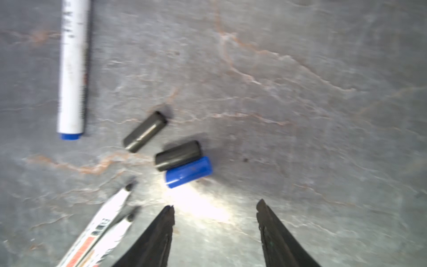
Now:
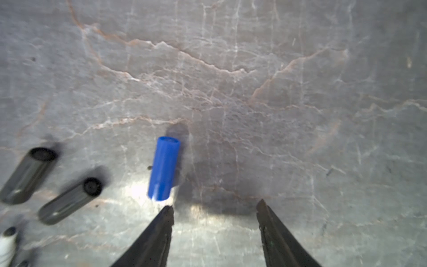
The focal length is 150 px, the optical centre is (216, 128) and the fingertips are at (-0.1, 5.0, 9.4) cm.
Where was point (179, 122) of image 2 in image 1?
[286, 124]
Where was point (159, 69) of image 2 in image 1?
[279, 78]
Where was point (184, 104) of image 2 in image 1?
[294, 110]
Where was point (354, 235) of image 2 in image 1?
out of view
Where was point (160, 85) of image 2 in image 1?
[277, 91]
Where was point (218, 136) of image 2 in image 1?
[319, 143]
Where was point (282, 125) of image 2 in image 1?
[381, 143]
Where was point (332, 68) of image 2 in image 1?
out of view
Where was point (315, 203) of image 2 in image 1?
[399, 220]
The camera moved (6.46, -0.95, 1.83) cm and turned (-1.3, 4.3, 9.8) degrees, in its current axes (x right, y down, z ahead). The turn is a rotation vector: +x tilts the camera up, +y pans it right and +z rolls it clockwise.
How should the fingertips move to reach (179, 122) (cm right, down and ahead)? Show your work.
Match in image 1: (286, 124)
Lens distortion: small
Without the rotation = (286, 124) rotated by (1.3, -4.3, -9.8) degrees = (271, 110)
Shift in x = 271 - 179 = 92 px
Pixels from centre = 271 - 216 = 55 px
Depth = (focal length * move right - pixels from centre * move ahead) / shift = (150 * 6.46 - 55 * 1.83) / 92 = (969 - 100.65) / 92 = 868.35 / 92 = 9.4 cm
Right of the camera = (x - centre x) * depth / focal length = (179 - 216) * 9.4 / 150 = -2.3 cm
Down from the camera = (y - centre y) * depth / focal length = (122 - 128) * 9.4 / 150 = -0.4 cm
Offset = (right, down, depth) - fingertips = (-2.3, -0.4, 9.4) - (-0.1, 5.0, 9.4) = (-2.2, -5.4, 0.0) cm
Would closing now pinch that exact spot? no
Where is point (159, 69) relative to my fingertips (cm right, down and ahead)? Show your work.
Match in image 1: (279, 78)
Lens distortion: small
Without the rotation = (279, 78) rotated by (1.3, -4.3, -9.8) degrees = (257, 67)
Shift in x = 257 - 159 = 98 px
Pixels from centre = 257 - 216 = 41 px
Depth = (focal length * move right - pixels from centre * move ahead) / shift = (150 * 6.46 - 41 * 1.83) / 98 = (969 - 75.03) / 98 = 893.97 / 98 = 9.1 cm
Right of the camera ~ -3.5 cm
Down from the camera ~ -3.3 cm
Offset = (right, down, depth) - fingertips = (-3.5, -3.3, 9.1) - (-0.1, 5.0, 9.4) = (-3.4, -8.3, -0.3) cm
Would closing now pinch that exact spot? no
